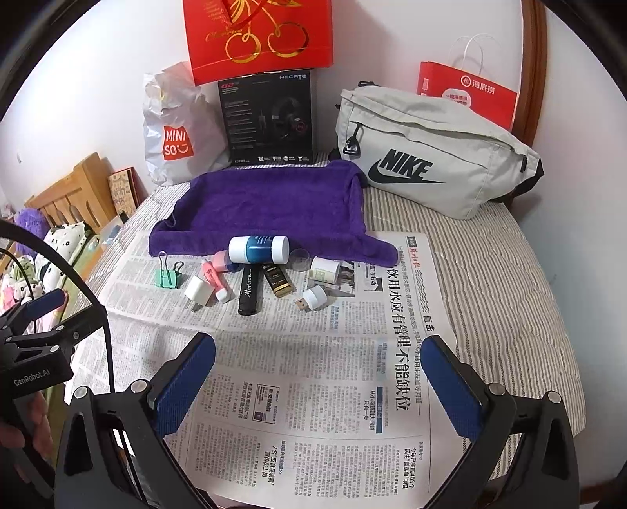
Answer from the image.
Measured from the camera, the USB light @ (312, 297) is 271 mm away.
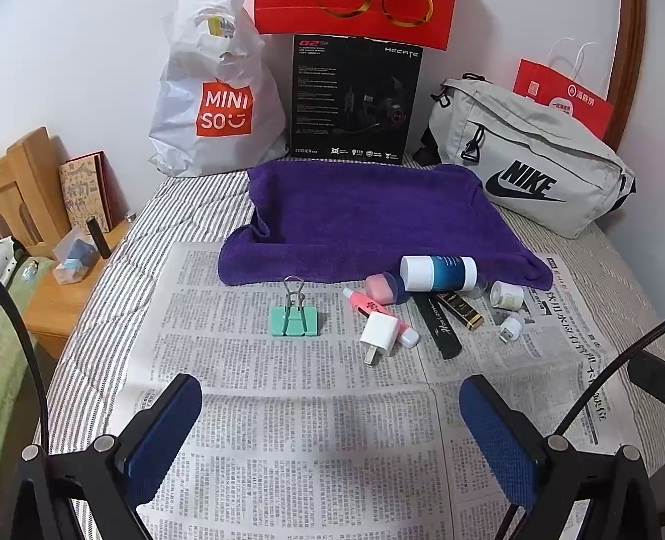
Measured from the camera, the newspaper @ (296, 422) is 206 mm away.
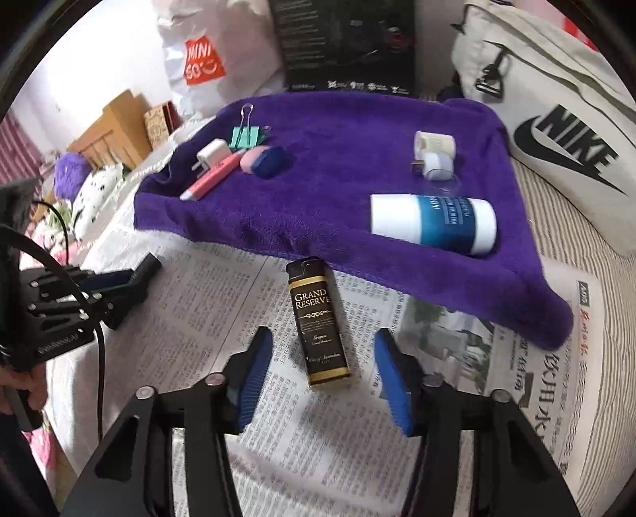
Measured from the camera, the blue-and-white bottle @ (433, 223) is 121 mm away.
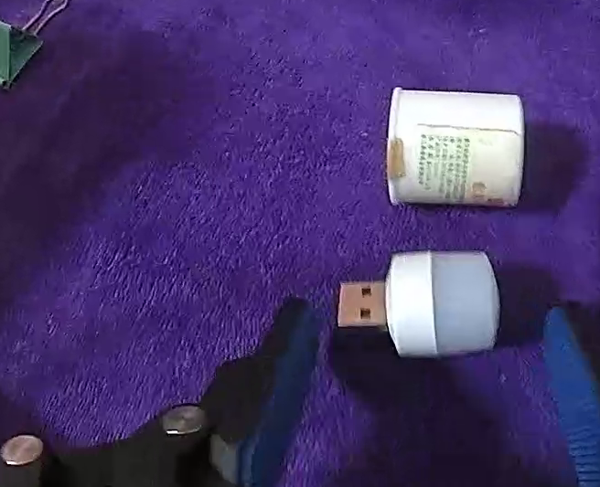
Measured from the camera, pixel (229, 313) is 148 mm away.
